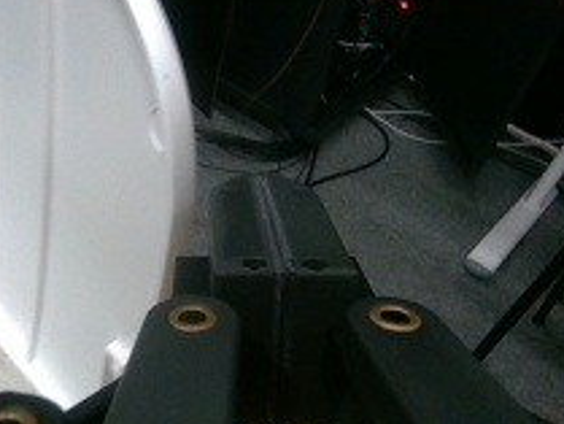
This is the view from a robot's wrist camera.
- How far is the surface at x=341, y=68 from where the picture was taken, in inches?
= 67.2
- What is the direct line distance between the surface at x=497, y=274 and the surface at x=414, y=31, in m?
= 0.782
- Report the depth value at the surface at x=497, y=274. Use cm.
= 150.6
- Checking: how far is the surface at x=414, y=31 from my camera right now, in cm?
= 183.7
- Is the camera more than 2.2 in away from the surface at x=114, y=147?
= Yes
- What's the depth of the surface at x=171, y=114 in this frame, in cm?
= 9.2
